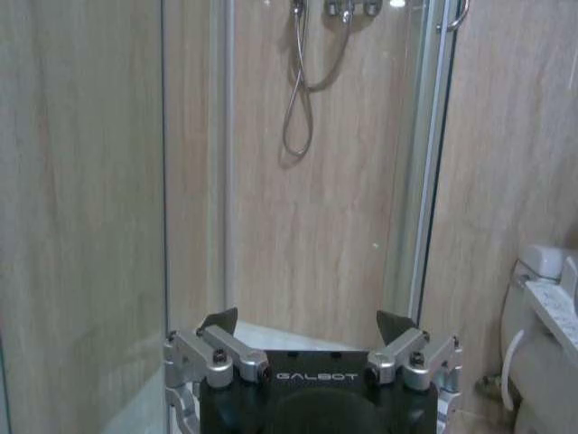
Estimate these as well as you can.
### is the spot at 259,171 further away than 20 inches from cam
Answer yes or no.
yes

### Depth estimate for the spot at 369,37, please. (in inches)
The camera is 45.7 inches from the spot at 369,37.

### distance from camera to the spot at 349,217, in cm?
125.5 centimetres.

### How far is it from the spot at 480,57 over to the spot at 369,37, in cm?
41.2 centimetres

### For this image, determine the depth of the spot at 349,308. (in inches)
Approximately 51.3 inches.

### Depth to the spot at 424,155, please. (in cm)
I'd say 77.2 centimetres.

